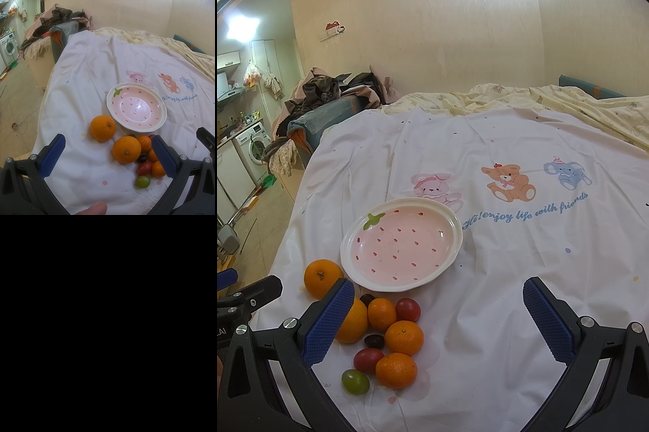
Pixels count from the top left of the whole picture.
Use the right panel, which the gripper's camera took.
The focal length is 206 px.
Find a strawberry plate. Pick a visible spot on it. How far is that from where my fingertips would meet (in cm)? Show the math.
Where the fingertips would meet: pixel (441, 278), depth: about 12.9 cm
Strawberry plate: pixel (451, 247), depth: about 29.9 cm
Forward = object depth - fingertip depth = 29.9 - 12.9 = 17.0 cm
Right of the fingertips: about 1.6 cm
Down from the fingertips: about 0.2 cm
Total distance = sqrt(forward^2 + right^2 + down^2) = sqrt(17.0^2 + 1.6^2 + 0.2^2) = 17.1 cm
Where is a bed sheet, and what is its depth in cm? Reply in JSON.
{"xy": [547, 266], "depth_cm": 26.4}
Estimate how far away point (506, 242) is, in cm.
30.4
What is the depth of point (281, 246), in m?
0.331
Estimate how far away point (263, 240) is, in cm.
113.4
